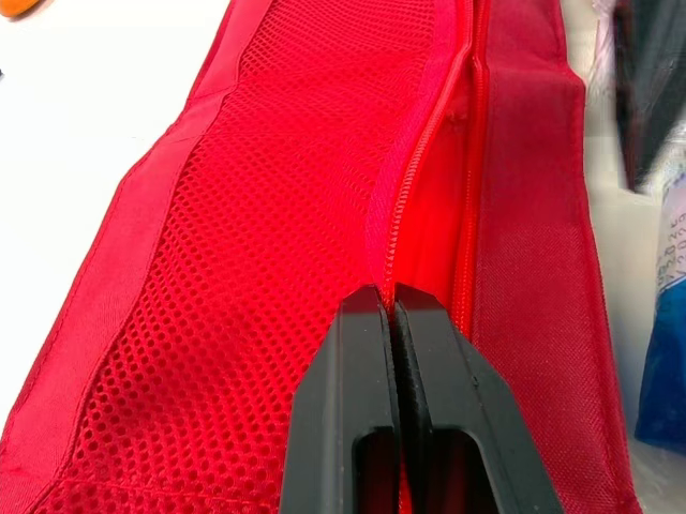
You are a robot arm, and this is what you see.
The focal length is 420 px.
What is the depth value of the point at x=17, y=462? (in centimeters)
Maybe 11.9 centimetres.
Judge whether the point at x=230, y=256 lies more than 30 centimetres away from the camera. Reply YES or NO.
NO.
whether the point at x=162, y=202 is farther from the viewer than the point at x=541, y=353
Reply YES or NO.
YES.
Which sits closer to the camera, the point at x=208, y=186 or the point at x=244, y=67, in this frame?
The point at x=208, y=186, I think.
What is the true 3D distance from the point at x=208, y=186 to the point at x=244, y=67? (in centimeters)
It comes to 7.0 centimetres.
Find the depth of the point at x=220, y=32. (in centimeters)
It's about 20.4 centimetres away.
